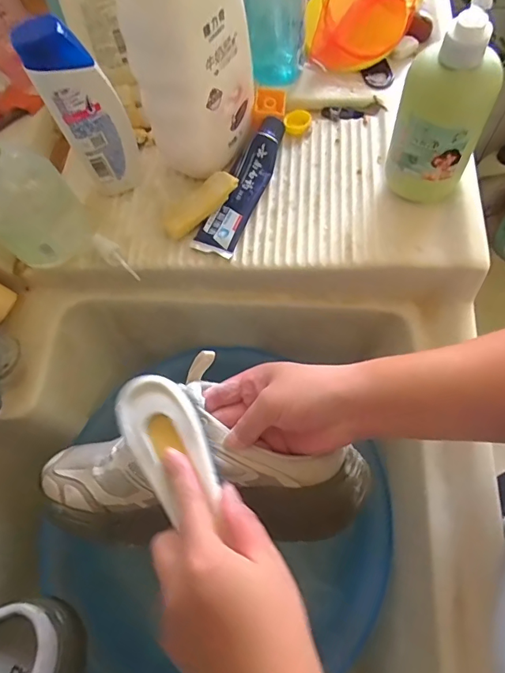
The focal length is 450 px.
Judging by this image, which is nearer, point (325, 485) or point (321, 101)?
point (325, 485)

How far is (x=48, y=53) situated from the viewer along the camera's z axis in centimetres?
35.4

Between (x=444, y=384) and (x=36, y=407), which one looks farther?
(x=36, y=407)

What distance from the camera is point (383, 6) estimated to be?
1.626ft

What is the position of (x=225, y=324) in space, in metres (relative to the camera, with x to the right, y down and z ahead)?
(-0.031, -0.014, 0.511)

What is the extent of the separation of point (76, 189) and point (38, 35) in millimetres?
156

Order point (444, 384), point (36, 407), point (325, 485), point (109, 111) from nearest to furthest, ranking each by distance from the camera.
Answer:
point (444, 384), point (325, 485), point (109, 111), point (36, 407)

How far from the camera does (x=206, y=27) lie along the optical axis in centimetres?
36.0

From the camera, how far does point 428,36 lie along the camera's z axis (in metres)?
0.536

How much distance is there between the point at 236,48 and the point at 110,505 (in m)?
0.408

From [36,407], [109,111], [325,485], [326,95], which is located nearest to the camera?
[325,485]

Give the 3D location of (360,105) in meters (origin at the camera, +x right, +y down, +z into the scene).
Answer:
(0.120, -0.258, 0.501)

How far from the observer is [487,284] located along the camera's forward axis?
1531 millimetres

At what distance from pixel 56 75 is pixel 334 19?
1.020 ft

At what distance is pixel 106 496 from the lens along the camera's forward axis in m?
0.361

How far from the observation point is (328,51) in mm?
501

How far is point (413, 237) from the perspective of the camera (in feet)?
1.375

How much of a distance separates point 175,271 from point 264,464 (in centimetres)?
21.3

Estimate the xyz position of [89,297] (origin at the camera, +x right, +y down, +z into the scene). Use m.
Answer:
(-0.176, -0.043, 0.485)

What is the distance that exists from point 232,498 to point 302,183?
0.320 metres

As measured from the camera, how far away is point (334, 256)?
1.392 feet

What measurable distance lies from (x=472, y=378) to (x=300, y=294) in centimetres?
20.0
